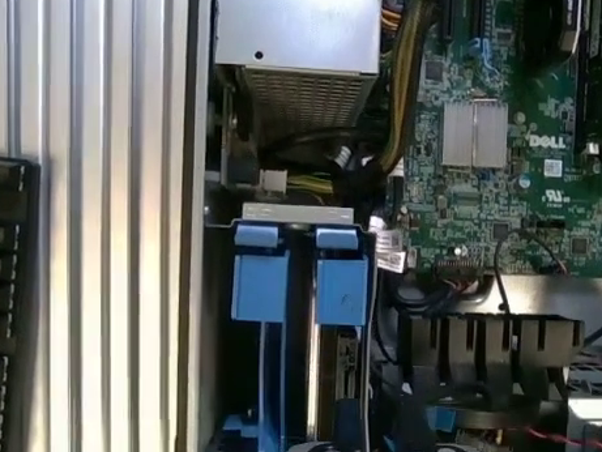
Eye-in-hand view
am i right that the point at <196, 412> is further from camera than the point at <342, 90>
no
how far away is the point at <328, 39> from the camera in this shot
20.0 cm
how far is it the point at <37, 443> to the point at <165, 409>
9.1 cm
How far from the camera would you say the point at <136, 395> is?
37.0 cm
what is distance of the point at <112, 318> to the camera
36.9 cm
